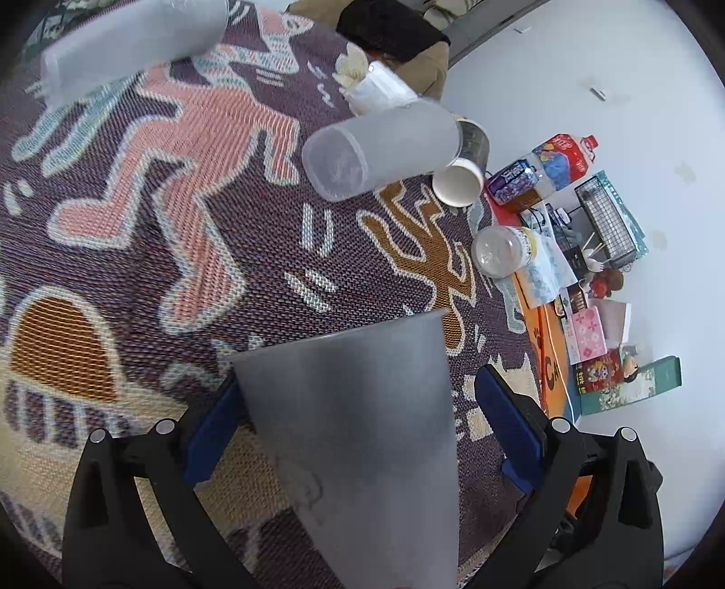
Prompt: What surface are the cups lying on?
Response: They are on a dark woven cloth decorated with colourful figures.

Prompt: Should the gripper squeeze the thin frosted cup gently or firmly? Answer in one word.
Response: Gently

Prompt: Depth-wise, which is further back, the frosted cup seen at [358, 435] or the spot seen at [458, 184]?
Response: The spot seen at [458, 184]

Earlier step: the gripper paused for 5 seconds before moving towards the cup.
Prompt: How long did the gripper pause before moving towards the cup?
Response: The gripper paused for 5 seconds.

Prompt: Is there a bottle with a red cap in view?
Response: Yes, a bottle with a red cap stands near the pale wall.

